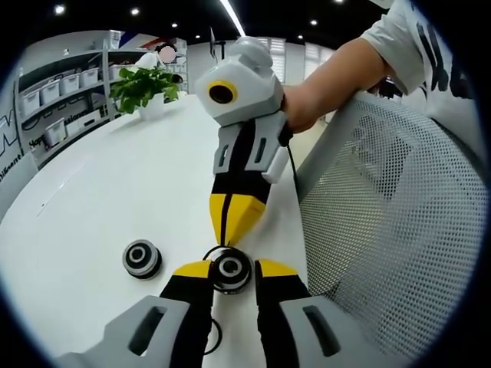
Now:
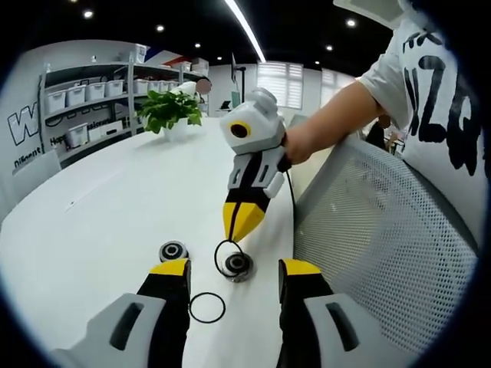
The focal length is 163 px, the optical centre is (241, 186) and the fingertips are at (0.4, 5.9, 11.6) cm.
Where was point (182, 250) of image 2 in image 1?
[150, 254]
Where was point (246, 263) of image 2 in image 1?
[244, 271]
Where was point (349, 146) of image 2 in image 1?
[360, 102]
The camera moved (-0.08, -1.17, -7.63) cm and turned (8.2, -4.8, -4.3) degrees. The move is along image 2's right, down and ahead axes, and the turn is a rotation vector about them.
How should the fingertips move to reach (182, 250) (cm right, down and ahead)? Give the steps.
In image 1: (150, 254)
Lens distortion: too large to triangulate
Depth by eye ≈ 20.8 cm
Right of the camera ≈ -8.5 cm
Down from the camera ≈ 9.2 cm
Offset = (right, down, depth) − fingertips = (-8.5, 9.2, 20.8) − (0.4, 5.9, 11.6) = (-8.9, 3.3, 9.2) cm
Between the fingers? no
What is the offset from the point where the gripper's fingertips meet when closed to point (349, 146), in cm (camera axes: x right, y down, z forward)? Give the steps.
In image 1: (360, 102)
Lens distortion: too large to triangulate
Depth by eye ≈ 24.3 cm
Right of the camera ≈ 19.7 cm
Down from the camera ≈ -7.4 cm
Offset = (right, down, depth) − fingertips = (19.7, -7.4, 24.3) − (0.4, 5.9, 11.6) = (19.3, -13.3, 12.7) cm
Between the fingers? no
